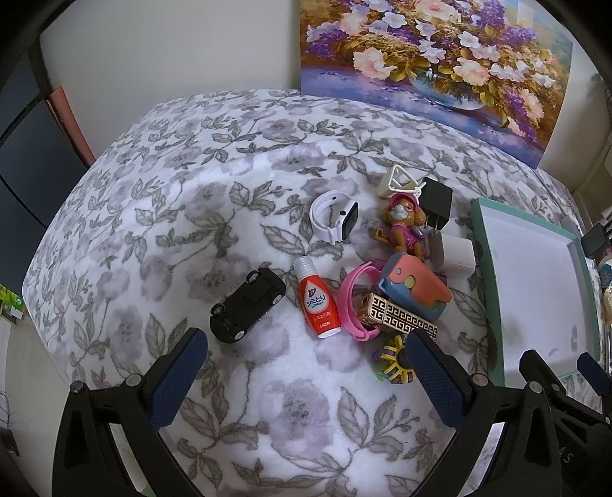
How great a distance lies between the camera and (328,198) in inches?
10.04

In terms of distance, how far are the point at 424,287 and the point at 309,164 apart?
21.9 centimetres

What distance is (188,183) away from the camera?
0.291 meters

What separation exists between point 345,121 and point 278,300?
0.336 m

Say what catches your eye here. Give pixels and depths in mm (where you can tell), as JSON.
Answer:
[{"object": "black toy car", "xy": [248, 305], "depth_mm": 186}, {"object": "red bottle", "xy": [317, 302], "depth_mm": 193}, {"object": "pink band", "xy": [354, 302]}, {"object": "white smartwatch", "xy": [335, 223]}, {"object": "gold patterned box", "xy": [397, 319], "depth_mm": 171}]

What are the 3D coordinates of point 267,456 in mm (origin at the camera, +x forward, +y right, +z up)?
(146, -32, -163)

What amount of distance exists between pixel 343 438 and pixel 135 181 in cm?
47.3

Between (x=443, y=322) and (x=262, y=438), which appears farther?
(x=443, y=322)

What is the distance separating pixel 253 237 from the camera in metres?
0.249

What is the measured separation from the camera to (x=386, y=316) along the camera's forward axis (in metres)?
0.169

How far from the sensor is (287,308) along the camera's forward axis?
0.692 ft

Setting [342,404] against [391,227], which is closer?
[342,404]

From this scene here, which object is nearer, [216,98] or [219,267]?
[219,267]

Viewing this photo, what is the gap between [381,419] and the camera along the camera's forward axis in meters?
0.160

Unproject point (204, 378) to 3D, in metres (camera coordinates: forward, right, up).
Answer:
(0.180, -0.092, -0.105)

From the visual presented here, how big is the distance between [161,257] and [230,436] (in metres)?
0.208

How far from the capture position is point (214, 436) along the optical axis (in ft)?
0.502

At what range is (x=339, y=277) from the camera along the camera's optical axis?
22.4cm
